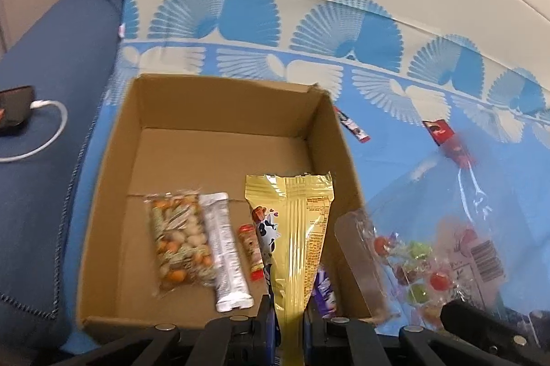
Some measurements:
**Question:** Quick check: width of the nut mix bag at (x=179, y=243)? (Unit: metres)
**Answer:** 0.063 metres

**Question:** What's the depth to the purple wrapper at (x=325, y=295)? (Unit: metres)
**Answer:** 0.368 metres

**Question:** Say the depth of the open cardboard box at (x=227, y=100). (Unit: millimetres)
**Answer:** 458 millimetres

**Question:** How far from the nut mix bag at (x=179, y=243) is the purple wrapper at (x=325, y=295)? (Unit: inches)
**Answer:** 6.8 inches

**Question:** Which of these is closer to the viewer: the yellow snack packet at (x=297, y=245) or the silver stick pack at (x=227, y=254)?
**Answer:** the yellow snack packet

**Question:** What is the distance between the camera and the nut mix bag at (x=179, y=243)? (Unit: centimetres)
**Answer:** 36.9 centimetres

